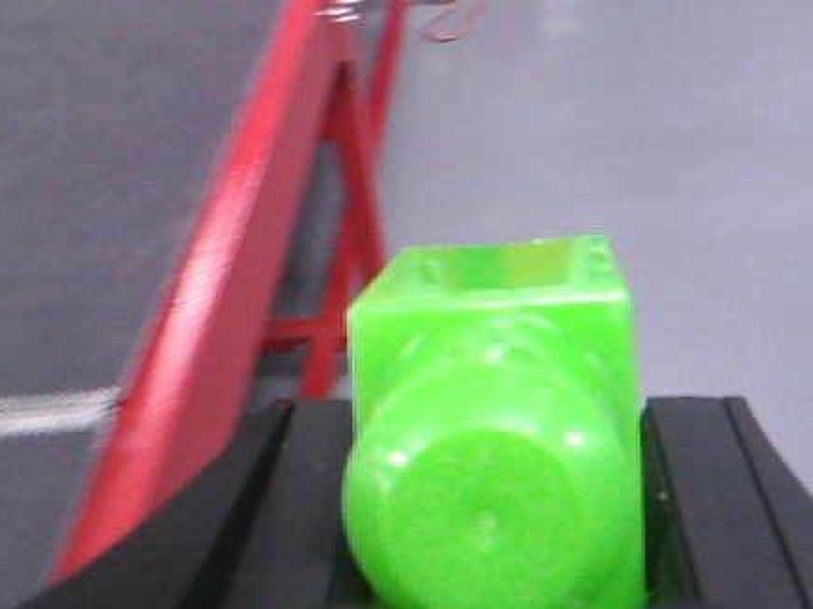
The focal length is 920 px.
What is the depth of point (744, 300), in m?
1.65
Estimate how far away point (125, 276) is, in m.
0.64
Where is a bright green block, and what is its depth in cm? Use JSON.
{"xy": [496, 481], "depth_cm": 8.8}
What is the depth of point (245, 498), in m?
0.10
